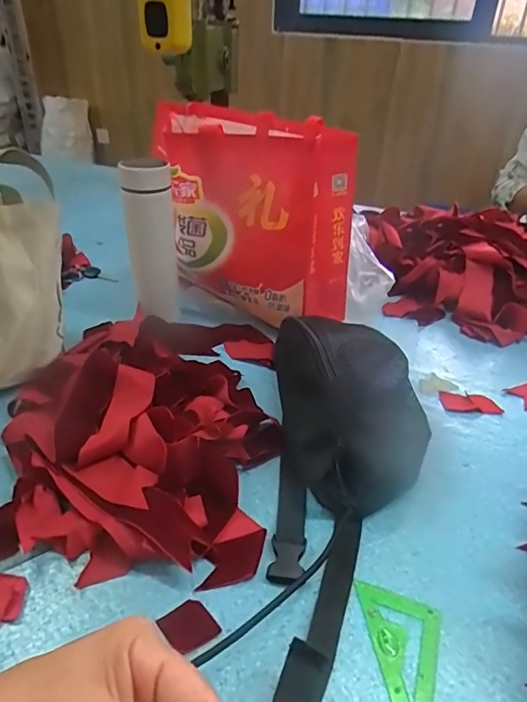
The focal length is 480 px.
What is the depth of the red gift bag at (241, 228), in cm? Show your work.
Opposite edges: (270, 113), (270, 326)
True span ≈ 28.8 cm
Apparent span = 326 − 113 = 213 px
Distance = focal length × true span / apparent span = 480 × 28.8 / 213 = 64.9 cm
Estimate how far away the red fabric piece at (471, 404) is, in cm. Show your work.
Opposite edges: (439, 401), (500, 406)
True span ≈ 7.2 cm
Apparent span = √((500 − 439)² + (406 − 401)²) = 61 px
Distance = focal length × true span / apparent span = 480 × 7.2 / 61 = 56.7 cm
